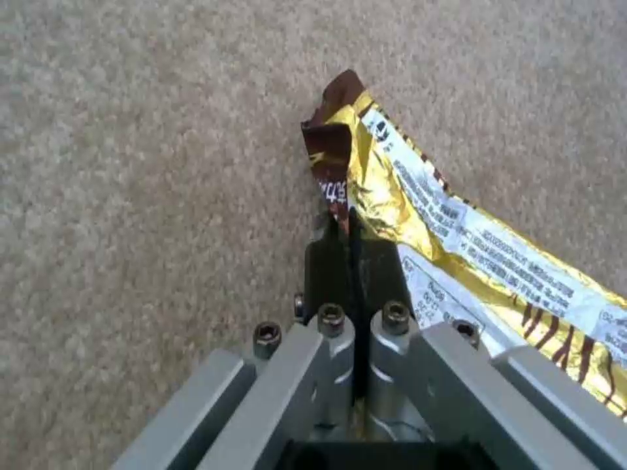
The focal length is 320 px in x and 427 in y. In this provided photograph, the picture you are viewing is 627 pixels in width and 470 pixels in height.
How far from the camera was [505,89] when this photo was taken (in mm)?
188

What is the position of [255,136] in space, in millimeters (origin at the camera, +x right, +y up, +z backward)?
(-25, 31, -135)

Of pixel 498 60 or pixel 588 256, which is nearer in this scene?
pixel 588 256

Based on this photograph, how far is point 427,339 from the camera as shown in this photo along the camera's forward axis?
78 millimetres

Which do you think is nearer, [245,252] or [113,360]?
[113,360]

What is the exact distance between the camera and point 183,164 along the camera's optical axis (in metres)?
0.123

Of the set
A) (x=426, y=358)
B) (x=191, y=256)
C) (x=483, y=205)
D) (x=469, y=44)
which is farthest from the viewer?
(x=469, y=44)

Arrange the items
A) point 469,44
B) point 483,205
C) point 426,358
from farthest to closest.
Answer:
point 469,44 → point 483,205 → point 426,358

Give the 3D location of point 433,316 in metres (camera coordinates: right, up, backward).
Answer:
(0.046, -0.024, -0.124)

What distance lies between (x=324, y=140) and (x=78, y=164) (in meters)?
0.091

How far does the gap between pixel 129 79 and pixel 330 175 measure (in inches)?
3.40

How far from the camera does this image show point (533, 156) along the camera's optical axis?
174 millimetres

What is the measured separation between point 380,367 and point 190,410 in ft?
0.167

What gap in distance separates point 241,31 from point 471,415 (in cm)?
14.8

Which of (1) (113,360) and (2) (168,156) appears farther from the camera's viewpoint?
(2) (168,156)

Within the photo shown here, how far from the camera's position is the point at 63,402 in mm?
91

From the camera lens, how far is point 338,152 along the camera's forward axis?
13.0cm

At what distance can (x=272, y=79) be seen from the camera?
0.146 metres

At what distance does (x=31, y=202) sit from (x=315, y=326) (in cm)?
9.8

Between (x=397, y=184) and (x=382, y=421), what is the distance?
0.233 ft

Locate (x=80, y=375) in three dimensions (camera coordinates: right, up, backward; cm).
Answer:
(-6.9, -3.1, -9.4)

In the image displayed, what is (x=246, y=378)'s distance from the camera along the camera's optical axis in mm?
77

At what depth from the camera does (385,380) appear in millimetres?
90
